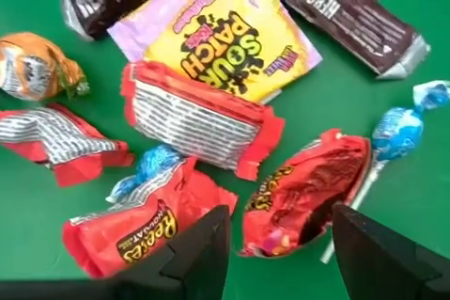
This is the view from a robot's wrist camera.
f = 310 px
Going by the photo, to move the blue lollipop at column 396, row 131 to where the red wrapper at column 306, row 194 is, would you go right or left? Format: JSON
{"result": "left"}

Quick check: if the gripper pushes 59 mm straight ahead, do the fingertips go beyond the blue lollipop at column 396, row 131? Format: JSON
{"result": true}

